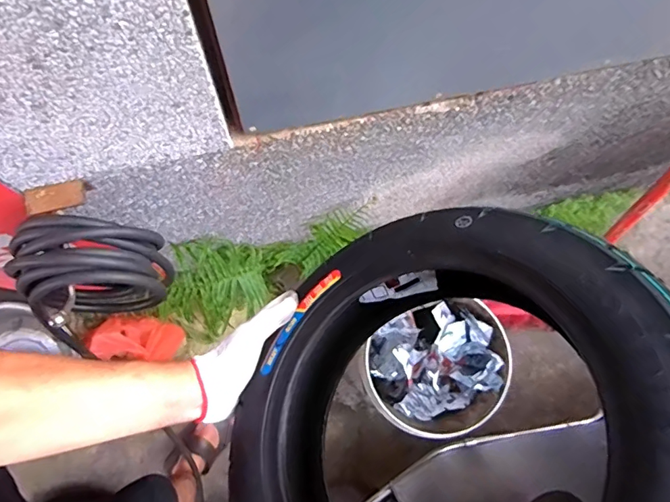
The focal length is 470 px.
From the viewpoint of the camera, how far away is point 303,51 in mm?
566

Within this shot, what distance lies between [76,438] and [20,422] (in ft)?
0.160

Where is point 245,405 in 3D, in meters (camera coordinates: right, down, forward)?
(-0.089, 0.151, 0.462)

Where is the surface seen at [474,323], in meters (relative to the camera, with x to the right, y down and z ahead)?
(0.312, 0.162, 1.084)

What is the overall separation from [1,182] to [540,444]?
1.131 m

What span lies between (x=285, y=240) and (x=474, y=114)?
0.570 m

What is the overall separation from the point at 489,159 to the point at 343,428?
3.056 feet

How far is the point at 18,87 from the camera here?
359 mm

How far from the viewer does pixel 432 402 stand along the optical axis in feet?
3.721

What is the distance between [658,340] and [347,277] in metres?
0.247

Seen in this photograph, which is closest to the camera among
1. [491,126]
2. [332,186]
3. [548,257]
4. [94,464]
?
[548,257]

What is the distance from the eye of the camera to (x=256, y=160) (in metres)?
0.595

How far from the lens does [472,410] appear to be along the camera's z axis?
1091mm

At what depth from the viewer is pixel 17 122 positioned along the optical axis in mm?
401

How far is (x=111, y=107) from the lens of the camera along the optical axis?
0.411 m

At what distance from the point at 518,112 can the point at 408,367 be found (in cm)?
63.9

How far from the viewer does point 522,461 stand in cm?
107.1

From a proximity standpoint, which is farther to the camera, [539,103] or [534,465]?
[534,465]

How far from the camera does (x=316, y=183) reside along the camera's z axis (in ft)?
2.405

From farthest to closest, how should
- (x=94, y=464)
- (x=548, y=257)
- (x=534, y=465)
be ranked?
(x=94, y=464) > (x=534, y=465) > (x=548, y=257)

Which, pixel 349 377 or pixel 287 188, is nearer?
pixel 287 188

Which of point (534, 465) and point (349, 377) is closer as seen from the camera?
point (534, 465)

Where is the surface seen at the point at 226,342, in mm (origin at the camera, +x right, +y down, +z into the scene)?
(-107, 90, 461)
